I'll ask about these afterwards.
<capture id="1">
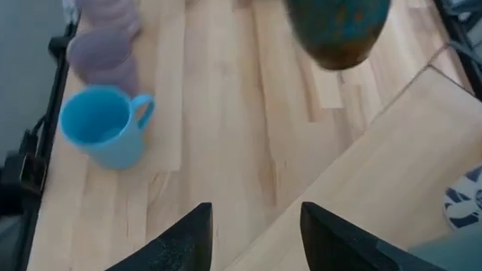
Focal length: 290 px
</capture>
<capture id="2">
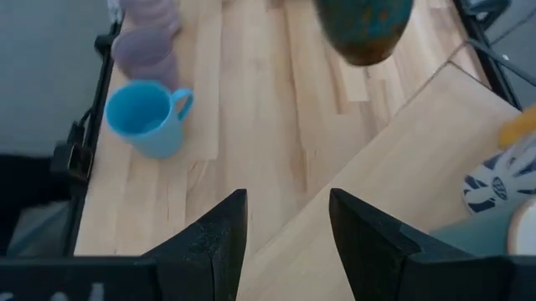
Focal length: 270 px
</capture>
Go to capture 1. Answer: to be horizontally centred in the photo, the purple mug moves right.
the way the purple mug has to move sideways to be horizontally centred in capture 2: right.
